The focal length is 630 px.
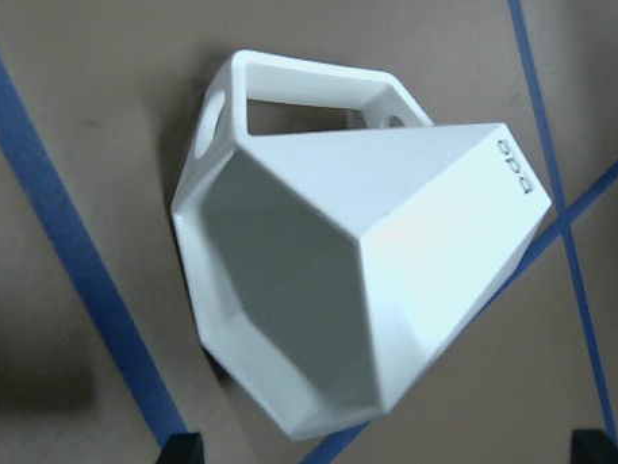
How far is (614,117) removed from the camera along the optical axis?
37.8cm

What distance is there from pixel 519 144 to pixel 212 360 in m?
0.20

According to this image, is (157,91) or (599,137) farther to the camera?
(599,137)

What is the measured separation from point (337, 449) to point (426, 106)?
14.5cm

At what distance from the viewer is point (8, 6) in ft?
0.53

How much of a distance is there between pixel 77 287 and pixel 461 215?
0.355ft

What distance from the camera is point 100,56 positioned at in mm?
177

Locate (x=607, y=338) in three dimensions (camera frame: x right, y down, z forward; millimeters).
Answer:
(188, 67, 386)

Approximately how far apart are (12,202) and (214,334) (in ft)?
0.23

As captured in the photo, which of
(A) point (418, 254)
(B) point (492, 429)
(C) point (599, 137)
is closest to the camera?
(A) point (418, 254)

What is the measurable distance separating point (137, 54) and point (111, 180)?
37 mm

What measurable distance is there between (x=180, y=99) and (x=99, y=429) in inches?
3.90

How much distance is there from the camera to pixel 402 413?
26.5 centimetres

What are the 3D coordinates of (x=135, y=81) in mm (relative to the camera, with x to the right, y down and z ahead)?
(-50, -44, 183)

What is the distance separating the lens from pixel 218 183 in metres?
0.17

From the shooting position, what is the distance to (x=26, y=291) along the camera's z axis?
16.8cm

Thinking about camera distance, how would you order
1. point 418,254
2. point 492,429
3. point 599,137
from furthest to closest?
point 599,137
point 492,429
point 418,254

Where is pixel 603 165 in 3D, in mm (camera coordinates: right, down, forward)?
(180, -40, 371)

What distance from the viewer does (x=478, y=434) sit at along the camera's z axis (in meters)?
0.30

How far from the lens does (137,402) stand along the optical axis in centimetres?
18.9

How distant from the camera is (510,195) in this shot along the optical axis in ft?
0.64

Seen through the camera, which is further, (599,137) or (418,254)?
(599,137)

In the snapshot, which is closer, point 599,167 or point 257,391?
point 257,391
